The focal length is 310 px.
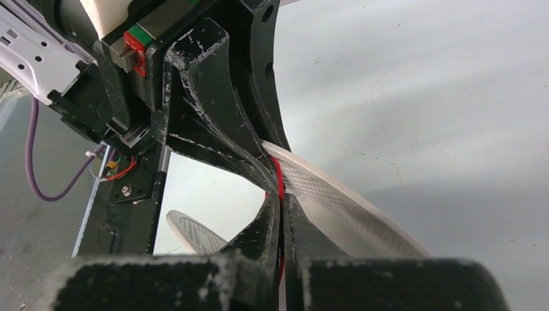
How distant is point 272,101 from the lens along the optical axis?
16.8cm

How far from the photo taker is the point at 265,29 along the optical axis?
13.7 cm

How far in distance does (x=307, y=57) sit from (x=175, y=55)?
0.408 m

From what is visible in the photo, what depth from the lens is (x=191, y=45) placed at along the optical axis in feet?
0.345

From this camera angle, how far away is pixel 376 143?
36.6 centimetres

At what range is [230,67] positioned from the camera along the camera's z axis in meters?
0.146

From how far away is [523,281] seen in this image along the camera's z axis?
251mm

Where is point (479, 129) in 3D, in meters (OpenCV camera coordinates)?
(0.224, -0.028, 0.332)

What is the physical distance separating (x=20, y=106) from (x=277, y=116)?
814 mm

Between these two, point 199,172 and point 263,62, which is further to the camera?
point 199,172

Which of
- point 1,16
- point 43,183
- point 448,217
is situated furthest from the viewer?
point 43,183

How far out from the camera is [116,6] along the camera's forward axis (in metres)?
0.099

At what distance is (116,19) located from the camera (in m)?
0.100

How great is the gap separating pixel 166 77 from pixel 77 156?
1.776 ft

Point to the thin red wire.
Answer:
[281, 185]

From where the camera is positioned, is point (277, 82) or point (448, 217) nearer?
point (448, 217)

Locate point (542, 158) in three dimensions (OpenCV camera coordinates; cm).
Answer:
(26.3, 0.3, 29.5)

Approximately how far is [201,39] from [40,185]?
59.2cm
